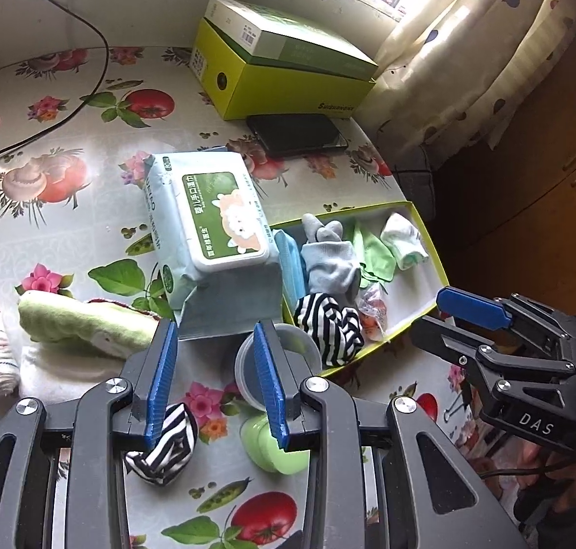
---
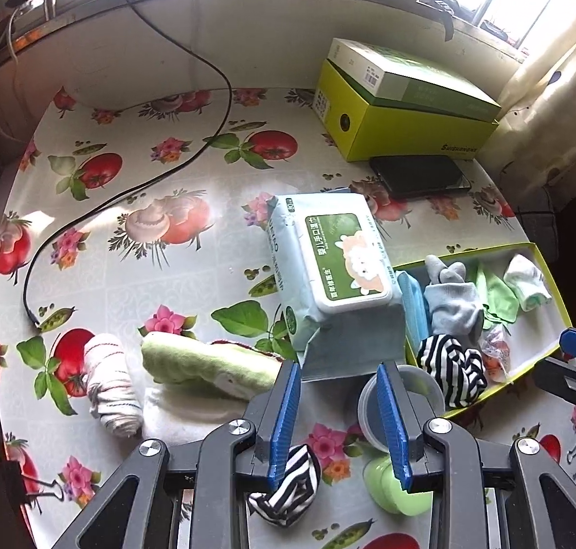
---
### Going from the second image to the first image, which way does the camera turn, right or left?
right

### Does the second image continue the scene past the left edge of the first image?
yes

